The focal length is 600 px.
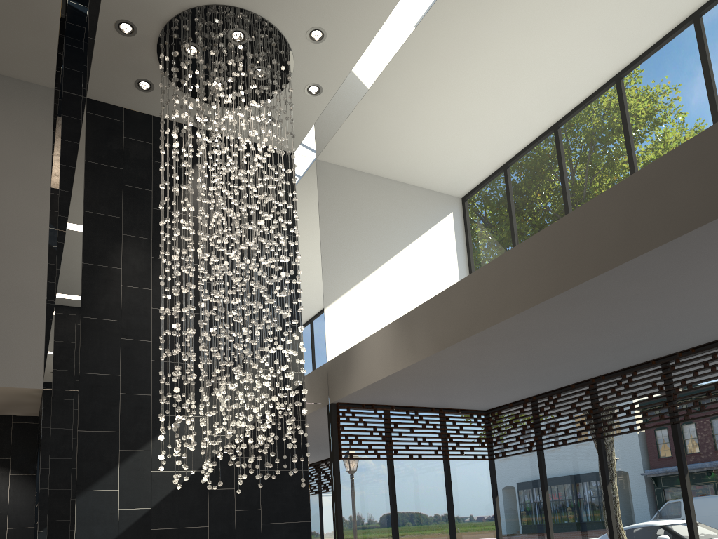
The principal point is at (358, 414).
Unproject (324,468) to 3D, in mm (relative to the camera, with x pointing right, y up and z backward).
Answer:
(-382, -601, -6791)

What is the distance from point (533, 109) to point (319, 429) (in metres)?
4.39

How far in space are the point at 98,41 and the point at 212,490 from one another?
4.35 meters

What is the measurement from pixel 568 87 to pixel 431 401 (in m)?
3.73

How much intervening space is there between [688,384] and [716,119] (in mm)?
2405

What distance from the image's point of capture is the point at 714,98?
550 cm

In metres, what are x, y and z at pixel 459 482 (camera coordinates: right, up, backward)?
(1.28, -0.86, -7.66)

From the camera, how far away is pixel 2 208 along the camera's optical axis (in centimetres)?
569

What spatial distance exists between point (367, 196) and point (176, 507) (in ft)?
15.1

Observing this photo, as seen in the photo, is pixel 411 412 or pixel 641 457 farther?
pixel 411 412

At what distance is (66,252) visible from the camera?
19.3ft

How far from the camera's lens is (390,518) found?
707 cm

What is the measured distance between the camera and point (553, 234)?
13.4 feet

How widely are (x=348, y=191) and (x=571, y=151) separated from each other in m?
2.70

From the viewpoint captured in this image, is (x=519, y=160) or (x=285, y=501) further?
(x=519, y=160)

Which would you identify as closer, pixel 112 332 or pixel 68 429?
pixel 68 429

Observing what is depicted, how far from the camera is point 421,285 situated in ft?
26.3

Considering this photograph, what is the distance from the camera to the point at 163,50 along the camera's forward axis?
5743mm

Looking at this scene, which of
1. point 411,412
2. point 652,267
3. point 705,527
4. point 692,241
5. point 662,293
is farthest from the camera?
point 411,412

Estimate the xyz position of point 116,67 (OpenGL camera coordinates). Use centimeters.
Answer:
(-237, 340, -592)

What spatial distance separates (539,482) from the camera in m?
7.20

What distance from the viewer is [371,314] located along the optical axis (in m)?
7.52

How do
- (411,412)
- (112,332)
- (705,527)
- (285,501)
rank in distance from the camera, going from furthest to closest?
(411,412), (285,501), (112,332), (705,527)
